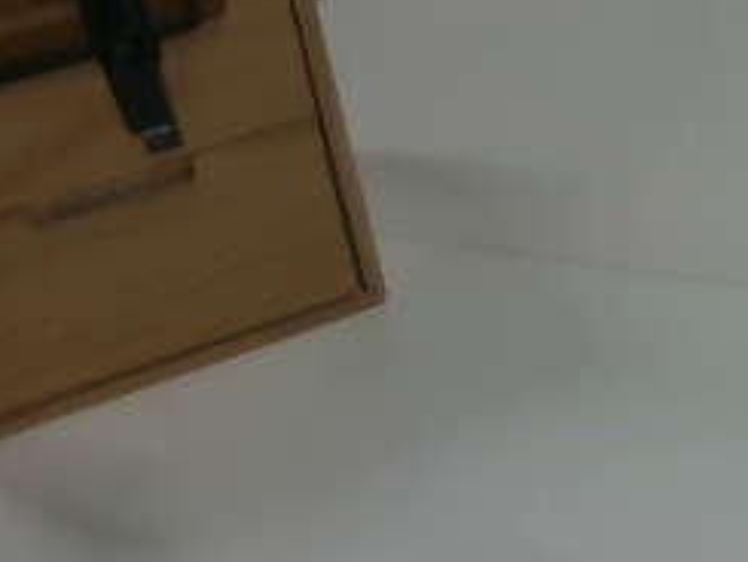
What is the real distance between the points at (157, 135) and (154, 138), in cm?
0.3
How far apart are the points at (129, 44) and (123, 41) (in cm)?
0.5
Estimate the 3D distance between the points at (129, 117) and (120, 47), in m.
0.05
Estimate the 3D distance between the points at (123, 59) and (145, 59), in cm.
1.1
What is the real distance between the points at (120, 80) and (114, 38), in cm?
2.3
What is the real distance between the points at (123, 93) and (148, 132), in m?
0.05
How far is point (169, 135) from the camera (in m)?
1.08
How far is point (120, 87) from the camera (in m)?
1.02
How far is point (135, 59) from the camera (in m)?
1.01
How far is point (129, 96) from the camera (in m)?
1.03
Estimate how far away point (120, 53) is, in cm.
100.6
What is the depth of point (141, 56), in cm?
101.1
